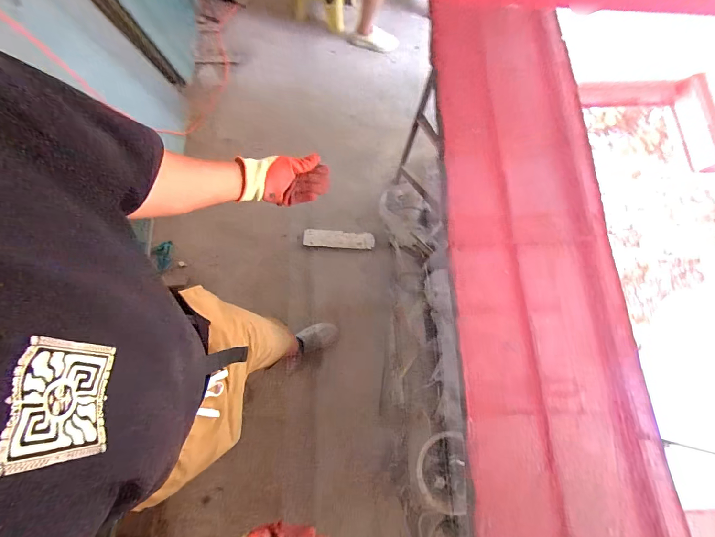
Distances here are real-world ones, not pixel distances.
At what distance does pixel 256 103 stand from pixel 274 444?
5.890 ft

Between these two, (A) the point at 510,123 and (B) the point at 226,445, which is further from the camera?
(A) the point at 510,123

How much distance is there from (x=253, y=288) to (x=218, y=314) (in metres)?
0.96

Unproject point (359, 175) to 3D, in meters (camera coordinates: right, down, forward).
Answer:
(0.013, -0.558, 1.902)

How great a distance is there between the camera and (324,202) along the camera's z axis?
5.910ft

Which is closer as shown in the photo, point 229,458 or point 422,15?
point 229,458

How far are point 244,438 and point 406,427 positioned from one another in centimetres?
71.5

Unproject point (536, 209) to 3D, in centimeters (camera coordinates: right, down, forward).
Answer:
(129.8, -42.9, 230.1)

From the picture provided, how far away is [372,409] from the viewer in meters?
1.54

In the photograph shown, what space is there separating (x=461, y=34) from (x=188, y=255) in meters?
1.50

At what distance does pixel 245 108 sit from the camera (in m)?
1.82

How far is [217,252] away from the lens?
62.24 inches

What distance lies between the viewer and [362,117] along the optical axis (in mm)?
1887

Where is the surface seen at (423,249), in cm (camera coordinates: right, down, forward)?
(28.1, -8.2, 134.5)

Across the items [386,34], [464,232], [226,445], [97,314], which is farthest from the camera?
[464,232]

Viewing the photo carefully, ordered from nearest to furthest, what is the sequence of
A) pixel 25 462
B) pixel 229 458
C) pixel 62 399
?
pixel 25 462 → pixel 62 399 → pixel 229 458

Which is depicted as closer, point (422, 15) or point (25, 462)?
point (25, 462)

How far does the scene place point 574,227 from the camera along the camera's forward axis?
2207 mm

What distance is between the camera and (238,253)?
160.4 centimetres

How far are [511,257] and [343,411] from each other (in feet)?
5.76

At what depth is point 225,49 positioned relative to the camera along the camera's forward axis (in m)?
1.99

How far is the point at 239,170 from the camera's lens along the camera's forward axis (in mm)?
611

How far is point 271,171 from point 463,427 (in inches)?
41.82
